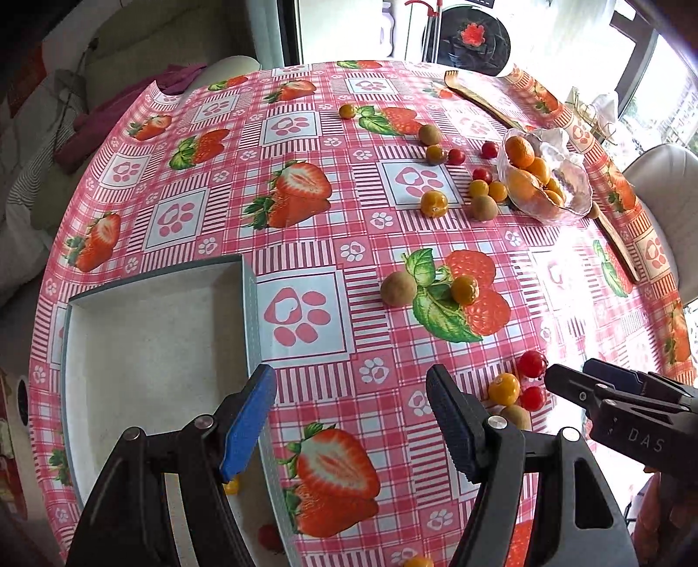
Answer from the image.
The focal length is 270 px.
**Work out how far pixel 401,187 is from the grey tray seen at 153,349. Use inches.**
10.4in

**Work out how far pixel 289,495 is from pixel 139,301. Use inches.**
7.9in

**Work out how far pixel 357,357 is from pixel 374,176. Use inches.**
6.8in

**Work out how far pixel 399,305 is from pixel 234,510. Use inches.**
7.6in

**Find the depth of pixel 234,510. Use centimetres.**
13.1cm

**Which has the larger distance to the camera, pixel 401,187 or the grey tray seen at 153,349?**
pixel 401,187

